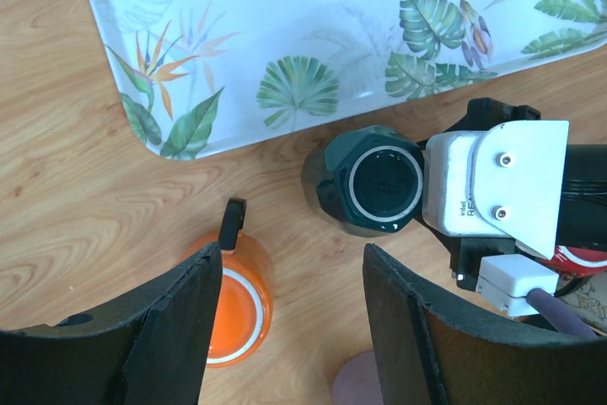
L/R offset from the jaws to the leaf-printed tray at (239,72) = 4.6 cm to the left
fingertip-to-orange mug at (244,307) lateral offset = 3.3 cm to the left
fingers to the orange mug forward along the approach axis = 2.3 cm
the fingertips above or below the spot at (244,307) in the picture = above
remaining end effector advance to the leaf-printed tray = 20.5 cm
